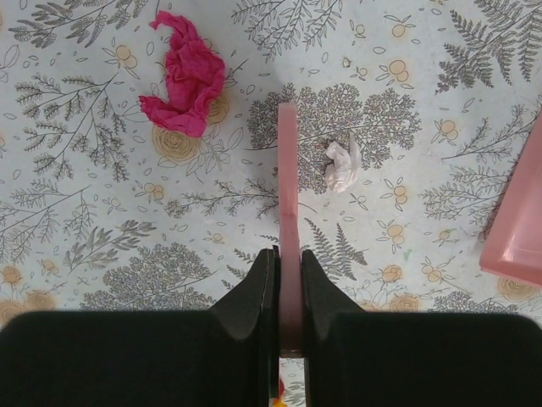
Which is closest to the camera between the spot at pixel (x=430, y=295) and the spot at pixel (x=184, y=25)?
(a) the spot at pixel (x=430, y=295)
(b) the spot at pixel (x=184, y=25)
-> (b) the spot at pixel (x=184, y=25)
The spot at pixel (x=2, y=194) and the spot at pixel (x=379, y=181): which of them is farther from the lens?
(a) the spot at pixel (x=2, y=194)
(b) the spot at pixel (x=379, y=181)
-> (a) the spot at pixel (x=2, y=194)
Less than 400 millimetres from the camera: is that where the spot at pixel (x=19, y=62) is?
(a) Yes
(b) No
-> (a) Yes
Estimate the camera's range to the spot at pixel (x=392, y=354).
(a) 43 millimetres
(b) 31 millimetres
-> (b) 31 millimetres
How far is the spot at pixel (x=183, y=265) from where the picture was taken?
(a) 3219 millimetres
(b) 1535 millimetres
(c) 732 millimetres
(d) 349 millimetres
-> (d) 349 millimetres
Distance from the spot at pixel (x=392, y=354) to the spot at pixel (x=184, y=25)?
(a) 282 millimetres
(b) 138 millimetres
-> (a) 282 millimetres
